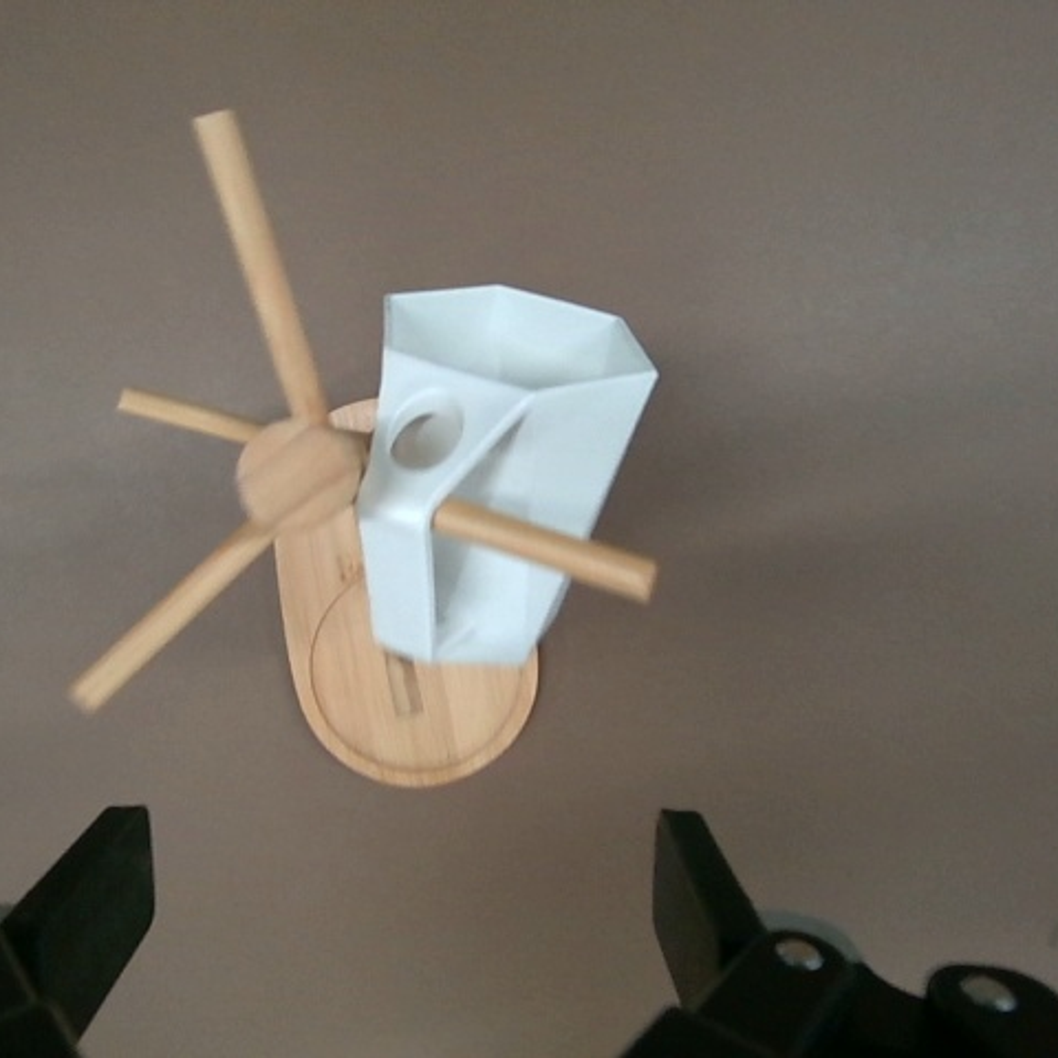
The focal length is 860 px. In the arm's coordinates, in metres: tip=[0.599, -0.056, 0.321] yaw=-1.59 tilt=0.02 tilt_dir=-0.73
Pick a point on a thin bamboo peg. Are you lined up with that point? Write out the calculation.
Thin bamboo peg: pixel (618, 571)
Where the gripper would land: (430, 609)
Error right in the picture ≈ 0.049 m
Error up in the picture ≈ 0.051 m
Picture right, in the arm's axes = (cos(yaw), sin(yaw)) = (cos(-1.59), sin(-1.59)) = (-0.019, -1.000)
Picture up, in the arm's axes = (-sin(yaw), cos(yaw)) = (1.000, -0.019)
Move = error right × picture right + error up × picture up = 0.049 × (-0.019, -1.000) + 0.051 × (1.000, -0.019) = (0.050, -0.050) m
Target = tip + move = (0.599, -0.056) + (0.050, -0.050) = (0.649, -0.106) m
Distance to move = √(0.050² + (-0.050)²) = 0.071 m
Lined up (within 0.02 m)? 0.071 ≥ 0.02, so no
